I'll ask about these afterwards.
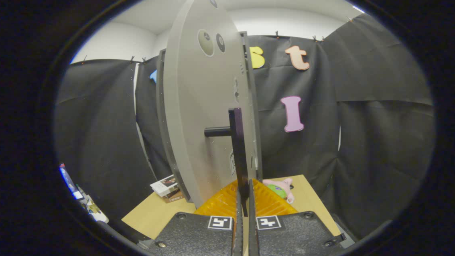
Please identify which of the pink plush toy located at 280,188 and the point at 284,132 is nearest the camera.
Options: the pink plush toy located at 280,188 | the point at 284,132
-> the pink plush toy located at 280,188
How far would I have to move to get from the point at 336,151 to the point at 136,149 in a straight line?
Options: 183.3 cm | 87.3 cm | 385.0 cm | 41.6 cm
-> 183.3 cm
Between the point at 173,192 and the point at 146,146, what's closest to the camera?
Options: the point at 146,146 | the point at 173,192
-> the point at 173,192
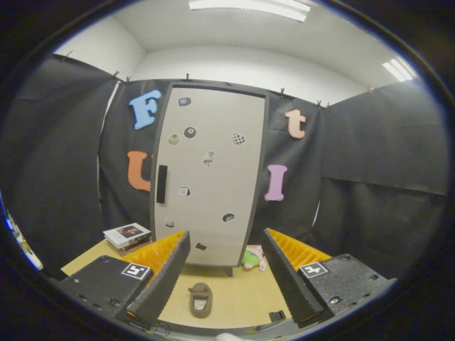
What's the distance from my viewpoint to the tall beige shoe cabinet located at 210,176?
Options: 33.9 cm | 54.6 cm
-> 54.6 cm
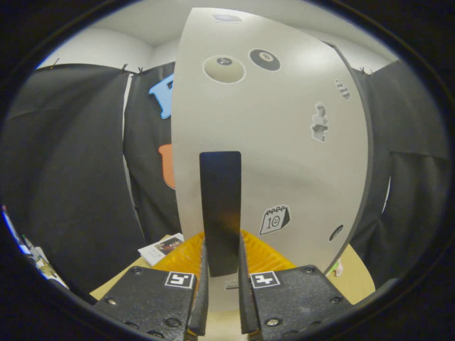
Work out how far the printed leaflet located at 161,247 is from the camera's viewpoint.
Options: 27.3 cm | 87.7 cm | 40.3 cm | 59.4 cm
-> 59.4 cm
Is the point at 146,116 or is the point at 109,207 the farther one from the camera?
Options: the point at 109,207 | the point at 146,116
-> the point at 146,116
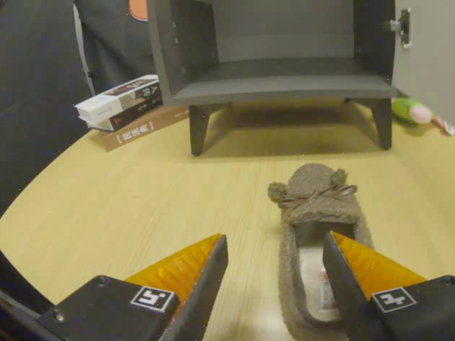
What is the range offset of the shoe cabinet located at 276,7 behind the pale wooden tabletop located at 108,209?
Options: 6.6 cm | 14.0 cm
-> 6.6 cm
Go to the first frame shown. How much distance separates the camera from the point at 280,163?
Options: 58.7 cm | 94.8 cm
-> 94.8 cm
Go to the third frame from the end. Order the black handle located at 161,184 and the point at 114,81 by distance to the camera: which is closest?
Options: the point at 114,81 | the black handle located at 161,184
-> the black handle located at 161,184
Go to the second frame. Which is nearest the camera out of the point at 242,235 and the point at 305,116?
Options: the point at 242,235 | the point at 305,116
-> the point at 242,235
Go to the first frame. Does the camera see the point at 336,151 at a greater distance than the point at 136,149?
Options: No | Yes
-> No
